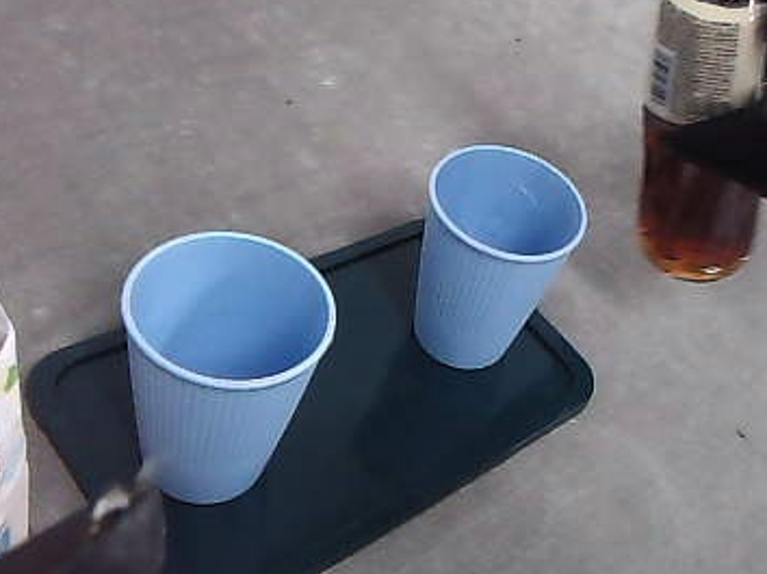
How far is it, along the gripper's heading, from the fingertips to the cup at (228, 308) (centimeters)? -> 30.6 cm
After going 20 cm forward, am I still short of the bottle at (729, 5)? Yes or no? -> Yes
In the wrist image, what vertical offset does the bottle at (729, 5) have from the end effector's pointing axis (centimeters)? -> 2.2 cm up
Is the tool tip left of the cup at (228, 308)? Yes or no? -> No
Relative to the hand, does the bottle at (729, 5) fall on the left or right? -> Right
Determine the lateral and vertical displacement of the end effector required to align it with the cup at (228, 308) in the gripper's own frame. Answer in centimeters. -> 13.6 cm left / 10.4 cm down
